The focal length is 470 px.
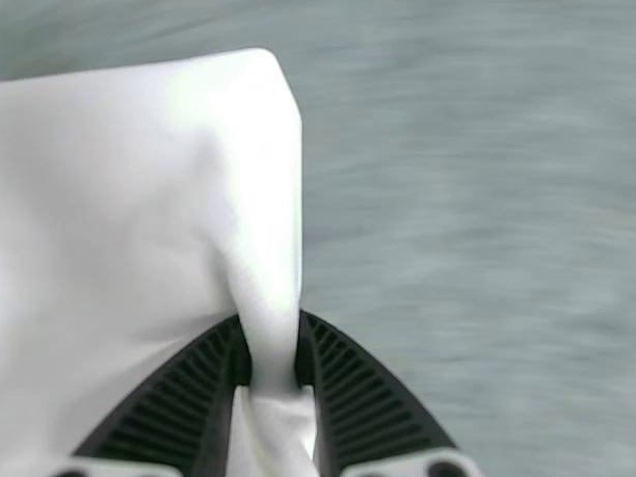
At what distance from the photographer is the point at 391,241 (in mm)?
151

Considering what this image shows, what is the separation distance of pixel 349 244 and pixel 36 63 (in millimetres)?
128

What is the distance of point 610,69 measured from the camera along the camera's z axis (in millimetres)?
145

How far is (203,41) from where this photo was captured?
0.16m

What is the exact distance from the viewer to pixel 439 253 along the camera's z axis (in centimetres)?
15.0

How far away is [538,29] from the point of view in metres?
0.15

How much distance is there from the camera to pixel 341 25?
0.15 metres

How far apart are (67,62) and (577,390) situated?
19.9cm

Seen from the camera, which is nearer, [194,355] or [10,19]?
[194,355]

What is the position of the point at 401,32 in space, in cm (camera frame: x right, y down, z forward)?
(2.7, -6.7, 15.3)

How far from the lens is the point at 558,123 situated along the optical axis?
0.480 ft

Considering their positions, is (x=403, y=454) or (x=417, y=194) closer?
(x=403, y=454)

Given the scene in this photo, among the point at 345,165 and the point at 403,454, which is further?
the point at 345,165

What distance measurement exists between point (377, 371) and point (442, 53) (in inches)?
4.12

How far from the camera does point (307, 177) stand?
155mm

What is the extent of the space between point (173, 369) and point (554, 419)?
0.11 meters

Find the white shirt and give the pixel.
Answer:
(148, 231)

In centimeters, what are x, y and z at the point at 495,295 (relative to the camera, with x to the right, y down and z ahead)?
(5.5, 1.8, 14.7)
